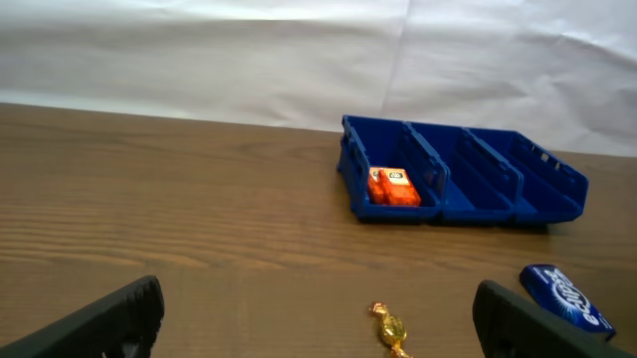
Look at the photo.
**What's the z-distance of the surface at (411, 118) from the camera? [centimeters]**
It's about 59.5 cm away.

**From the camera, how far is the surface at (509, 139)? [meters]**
Close to 0.499 m.

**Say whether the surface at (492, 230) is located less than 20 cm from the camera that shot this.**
No

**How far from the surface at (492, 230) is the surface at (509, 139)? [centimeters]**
About 16.4 cm.

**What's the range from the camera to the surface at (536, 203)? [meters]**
Estimated at 0.446 m.

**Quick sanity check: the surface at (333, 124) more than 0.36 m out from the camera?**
Yes

